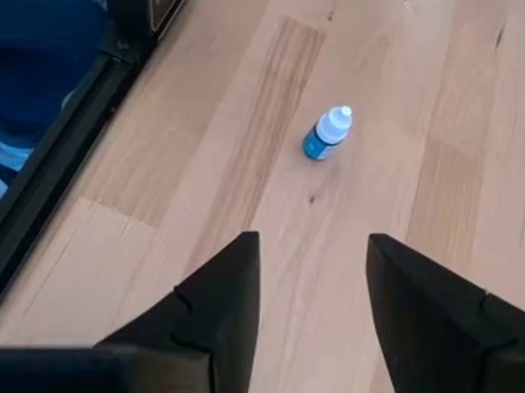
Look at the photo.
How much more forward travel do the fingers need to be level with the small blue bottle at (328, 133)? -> Something like 6.5 inches.
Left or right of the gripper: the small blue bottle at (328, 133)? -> Confirmed: right.
